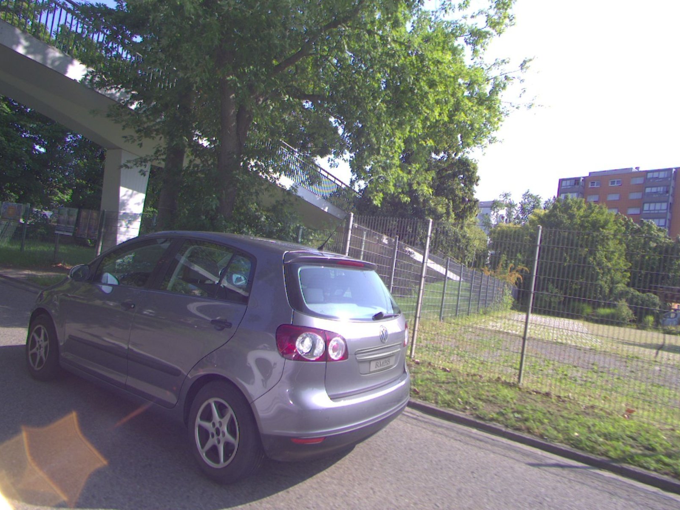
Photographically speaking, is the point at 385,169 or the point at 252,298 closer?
the point at 252,298

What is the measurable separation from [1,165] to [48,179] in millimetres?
4379

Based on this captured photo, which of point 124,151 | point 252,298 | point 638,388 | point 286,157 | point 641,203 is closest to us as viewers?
point 252,298

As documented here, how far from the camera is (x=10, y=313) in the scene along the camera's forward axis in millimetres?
6947

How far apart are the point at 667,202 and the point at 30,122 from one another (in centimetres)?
8256

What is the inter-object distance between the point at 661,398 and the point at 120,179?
47.5ft

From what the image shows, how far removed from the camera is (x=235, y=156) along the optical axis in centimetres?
832

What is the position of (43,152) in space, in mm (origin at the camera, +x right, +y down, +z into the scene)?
(-17681, -5873, 26544)

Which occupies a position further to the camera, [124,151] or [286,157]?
[124,151]

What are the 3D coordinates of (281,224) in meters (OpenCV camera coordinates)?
(-1.29, -0.65, 9.37)

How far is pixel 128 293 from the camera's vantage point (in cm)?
346

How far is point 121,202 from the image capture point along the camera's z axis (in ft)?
43.8

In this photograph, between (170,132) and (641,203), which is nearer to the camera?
(170,132)

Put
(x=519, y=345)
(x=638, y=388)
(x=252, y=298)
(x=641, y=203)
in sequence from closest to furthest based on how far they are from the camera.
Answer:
(x=252, y=298) < (x=638, y=388) < (x=519, y=345) < (x=641, y=203)

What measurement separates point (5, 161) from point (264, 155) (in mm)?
20593

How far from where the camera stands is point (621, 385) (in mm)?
7112

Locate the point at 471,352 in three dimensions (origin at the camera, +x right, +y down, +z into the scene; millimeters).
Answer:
(2737, 1961, 8494)

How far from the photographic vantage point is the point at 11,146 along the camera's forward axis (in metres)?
22.4

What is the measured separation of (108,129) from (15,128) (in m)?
15.1

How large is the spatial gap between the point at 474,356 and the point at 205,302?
6.61m

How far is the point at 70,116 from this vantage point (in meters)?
12.0

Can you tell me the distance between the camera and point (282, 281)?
386 centimetres

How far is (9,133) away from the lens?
2270cm
